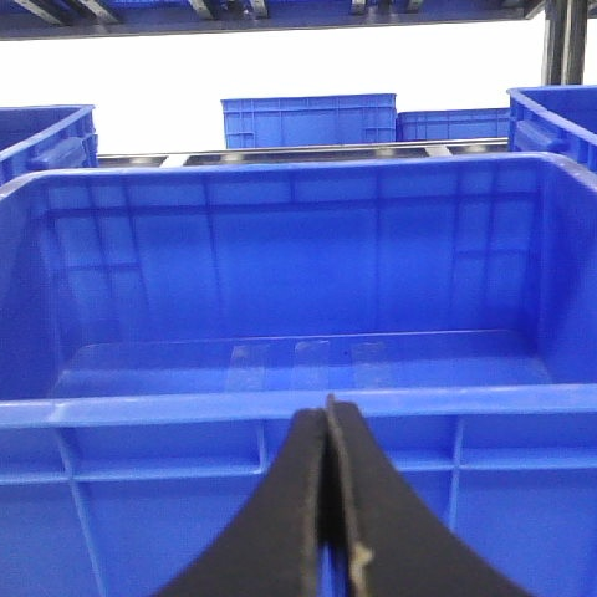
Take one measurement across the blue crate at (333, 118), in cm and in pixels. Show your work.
Physical size ~ 42.9 cm
Edge pixels: (224, 124), (395, 117)
Size in pixels = sqrt((395 - 224)**2 + (124 - 117)**2) = 171 px
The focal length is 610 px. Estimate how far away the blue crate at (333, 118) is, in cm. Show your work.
Depth = focal length * physical size / size in pixels = 610 * 42.9 / 171 = 153.0 cm
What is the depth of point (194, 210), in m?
0.500
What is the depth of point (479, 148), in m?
1.160
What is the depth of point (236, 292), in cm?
53.3
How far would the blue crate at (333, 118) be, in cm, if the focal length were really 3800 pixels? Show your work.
Depth = focal length * physical size / size in pixels = 3800 * 42.9 / 171 = 953.3 cm
